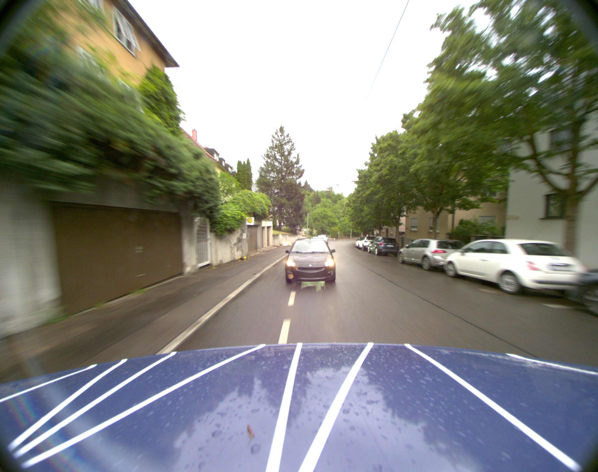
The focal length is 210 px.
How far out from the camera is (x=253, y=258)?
15374 mm

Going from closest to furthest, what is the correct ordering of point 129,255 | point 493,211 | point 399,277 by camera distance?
1. point 129,255
2. point 399,277
3. point 493,211

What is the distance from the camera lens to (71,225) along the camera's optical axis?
12.8 ft

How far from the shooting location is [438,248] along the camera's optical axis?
350 inches

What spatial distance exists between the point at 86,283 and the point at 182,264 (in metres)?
3.09

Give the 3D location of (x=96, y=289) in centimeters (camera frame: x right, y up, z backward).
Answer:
(-420, -105, -433)

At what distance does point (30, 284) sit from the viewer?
326 centimetres

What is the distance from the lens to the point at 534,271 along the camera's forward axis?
515cm

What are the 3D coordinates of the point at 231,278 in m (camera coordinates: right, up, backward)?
(-2.67, -1.54, -8.16)

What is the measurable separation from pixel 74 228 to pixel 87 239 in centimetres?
31

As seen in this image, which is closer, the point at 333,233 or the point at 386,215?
the point at 386,215

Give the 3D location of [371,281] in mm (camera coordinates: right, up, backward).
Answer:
(2560, -1525, -7504)

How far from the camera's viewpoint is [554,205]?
10.3m

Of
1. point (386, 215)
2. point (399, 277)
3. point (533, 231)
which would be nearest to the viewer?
point (399, 277)

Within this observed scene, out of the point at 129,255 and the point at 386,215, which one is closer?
the point at 129,255

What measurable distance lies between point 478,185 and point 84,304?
15633mm

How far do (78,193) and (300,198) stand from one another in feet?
125

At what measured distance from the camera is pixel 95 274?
14.2 ft

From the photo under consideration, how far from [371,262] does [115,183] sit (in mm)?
12435

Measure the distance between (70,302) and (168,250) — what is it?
9.22ft

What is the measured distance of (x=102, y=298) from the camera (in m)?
4.47

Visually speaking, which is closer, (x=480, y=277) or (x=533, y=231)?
(x=480, y=277)

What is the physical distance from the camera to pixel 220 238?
33.6ft
